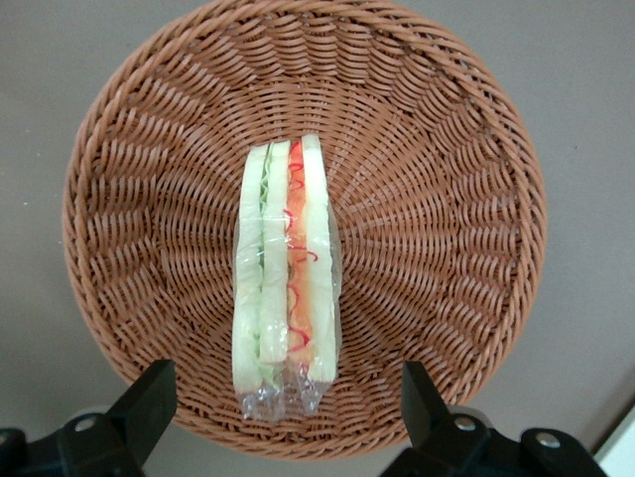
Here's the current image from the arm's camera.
### In the photo, does the basket seen at column 446, row 179 sit to the right or to the left of the fingertips?
right

### Which side of the image would the sandwich move toward on its way to the basket seen at column 446, row 179, the left or the right?
right

### In the image, is the basket seen at column 446, row 179 down or up with respect to the sandwich?
up

### Determine whether a 10 mm forward translation of the gripper moves the fingertips beyond the point level with the sandwich. Answer yes or no.
no

